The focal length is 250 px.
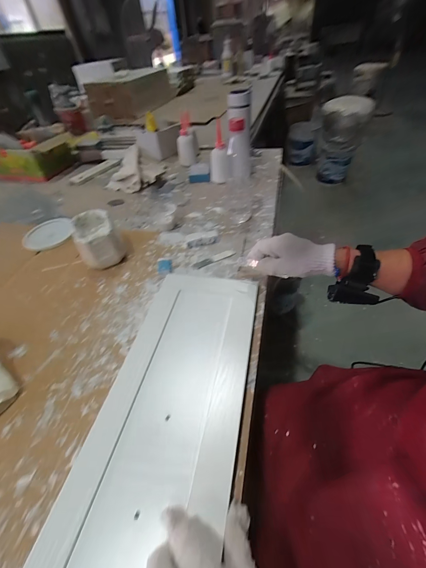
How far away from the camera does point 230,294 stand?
452 mm

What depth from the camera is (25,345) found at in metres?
0.42

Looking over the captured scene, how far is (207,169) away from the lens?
820 mm

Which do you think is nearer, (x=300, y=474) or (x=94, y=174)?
(x=300, y=474)

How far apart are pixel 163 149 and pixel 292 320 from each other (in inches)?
40.84

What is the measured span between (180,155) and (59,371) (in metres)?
0.81

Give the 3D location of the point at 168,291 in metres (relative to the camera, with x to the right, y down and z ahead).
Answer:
(-0.082, 0.014, 0.464)

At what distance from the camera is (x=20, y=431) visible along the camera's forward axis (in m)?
0.32

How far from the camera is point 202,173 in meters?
0.80

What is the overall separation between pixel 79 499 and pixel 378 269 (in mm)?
471

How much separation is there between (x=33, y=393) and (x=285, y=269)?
1.357 feet

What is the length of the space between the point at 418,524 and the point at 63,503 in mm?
343

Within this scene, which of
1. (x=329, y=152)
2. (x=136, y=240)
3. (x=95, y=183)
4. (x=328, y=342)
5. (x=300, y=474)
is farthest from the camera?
(x=329, y=152)

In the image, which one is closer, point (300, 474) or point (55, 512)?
point (55, 512)

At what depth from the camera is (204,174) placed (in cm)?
79.9

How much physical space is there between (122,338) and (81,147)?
1.01m

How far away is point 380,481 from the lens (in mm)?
245

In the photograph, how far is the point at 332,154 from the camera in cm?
209.9

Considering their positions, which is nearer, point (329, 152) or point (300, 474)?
point (300, 474)

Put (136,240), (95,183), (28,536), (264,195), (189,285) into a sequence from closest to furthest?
(28,536) < (189,285) < (136,240) < (264,195) < (95,183)

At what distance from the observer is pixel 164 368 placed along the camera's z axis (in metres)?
0.42

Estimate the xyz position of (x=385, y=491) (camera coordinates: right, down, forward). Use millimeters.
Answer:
(165, 198, 238)

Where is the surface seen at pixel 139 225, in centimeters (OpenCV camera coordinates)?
(-19.7, -15.5, 66.6)
